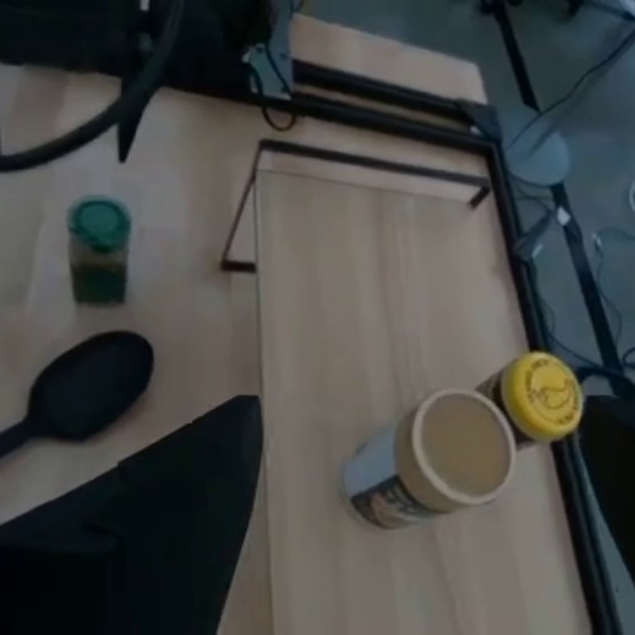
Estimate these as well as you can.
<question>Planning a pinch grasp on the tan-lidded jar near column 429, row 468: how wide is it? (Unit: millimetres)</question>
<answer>50mm.</answer>
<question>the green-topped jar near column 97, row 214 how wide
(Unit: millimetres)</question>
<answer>41mm.</answer>
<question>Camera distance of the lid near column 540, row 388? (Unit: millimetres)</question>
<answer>323mm.</answer>
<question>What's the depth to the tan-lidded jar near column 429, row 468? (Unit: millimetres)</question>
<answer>275mm.</answer>
